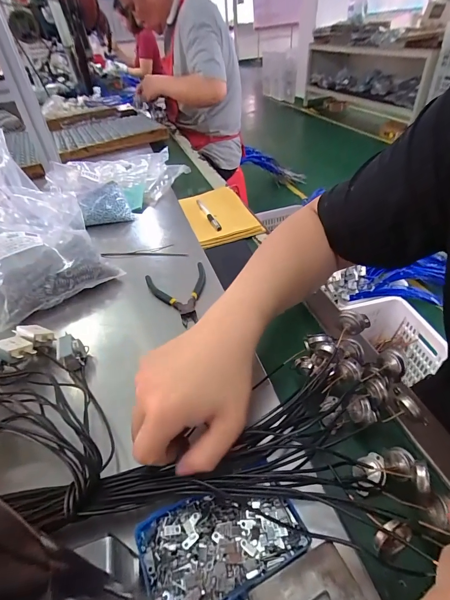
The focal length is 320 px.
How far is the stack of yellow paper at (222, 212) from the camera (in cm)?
65.9
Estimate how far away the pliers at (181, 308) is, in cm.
45.1
